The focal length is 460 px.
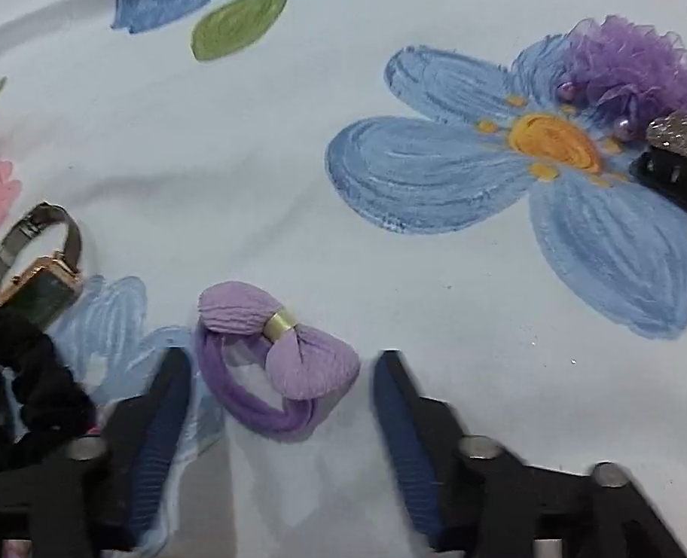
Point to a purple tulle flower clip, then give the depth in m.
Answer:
(639, 70), 0.154 m

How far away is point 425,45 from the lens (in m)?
0.214

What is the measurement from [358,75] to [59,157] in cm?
16.3

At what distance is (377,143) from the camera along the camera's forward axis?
165mm

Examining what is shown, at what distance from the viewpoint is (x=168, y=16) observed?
0.256 meters

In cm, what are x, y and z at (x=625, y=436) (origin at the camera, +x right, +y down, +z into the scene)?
(8.3, 4.6, 11.1)

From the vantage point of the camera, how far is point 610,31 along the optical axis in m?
0.165

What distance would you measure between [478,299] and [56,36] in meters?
0.358

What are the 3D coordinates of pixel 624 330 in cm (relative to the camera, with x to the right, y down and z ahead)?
(8.7, 1.7, 12.3)

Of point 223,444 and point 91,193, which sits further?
point 91,193

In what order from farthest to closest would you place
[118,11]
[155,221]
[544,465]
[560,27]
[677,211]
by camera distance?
1. [118,11]
2. [560,27]
3. [155,221]
4. [677,211]
5. [544,465]

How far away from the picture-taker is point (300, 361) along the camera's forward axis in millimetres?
125

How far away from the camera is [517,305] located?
133 millimetres

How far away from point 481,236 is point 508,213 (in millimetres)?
12

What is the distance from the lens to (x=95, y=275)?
167mm

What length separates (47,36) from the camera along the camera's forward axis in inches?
11.05

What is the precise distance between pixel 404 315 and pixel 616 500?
85mm

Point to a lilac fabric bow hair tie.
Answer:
(277,364)
